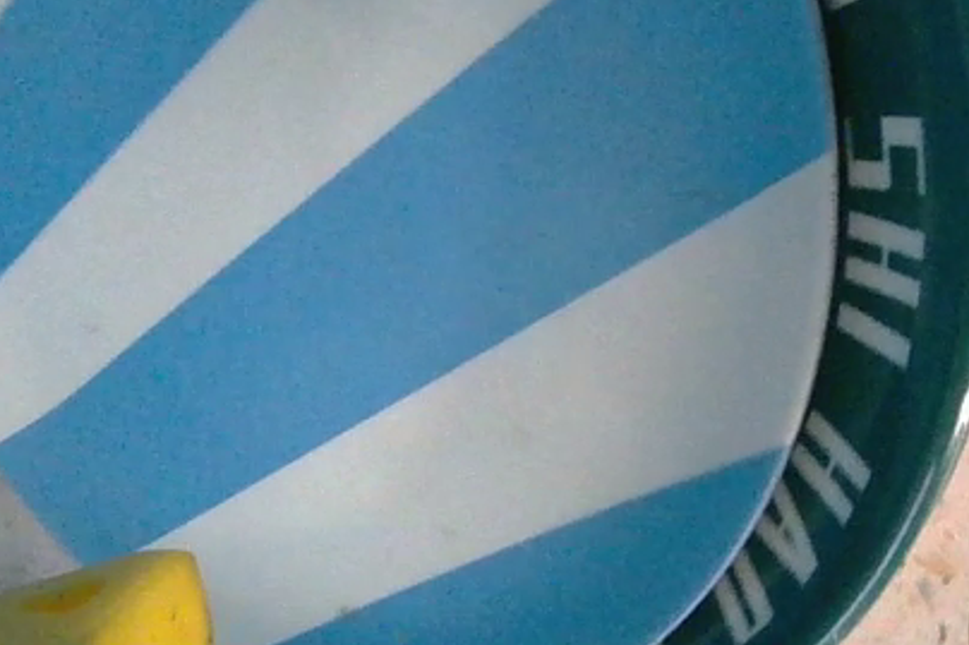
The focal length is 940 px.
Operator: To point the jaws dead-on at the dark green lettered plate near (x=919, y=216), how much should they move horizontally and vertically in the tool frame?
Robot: 35mm to the right; 31mm up
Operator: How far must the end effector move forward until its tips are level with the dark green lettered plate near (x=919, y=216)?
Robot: approximately 23mm
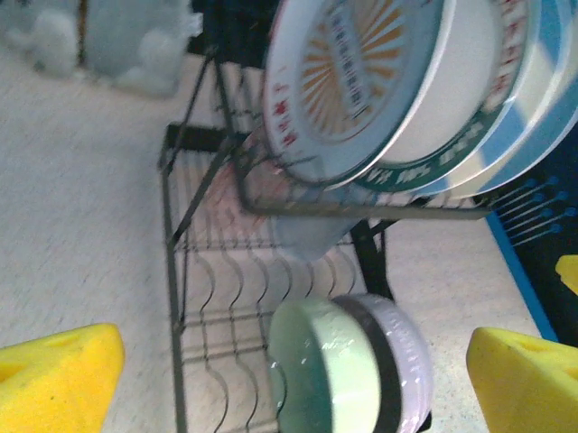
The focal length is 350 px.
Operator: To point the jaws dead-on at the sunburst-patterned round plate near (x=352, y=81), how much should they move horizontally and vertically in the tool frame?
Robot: 41mm to the right; 44mm up
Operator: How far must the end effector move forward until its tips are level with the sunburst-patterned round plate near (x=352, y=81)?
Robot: approximately 205mm
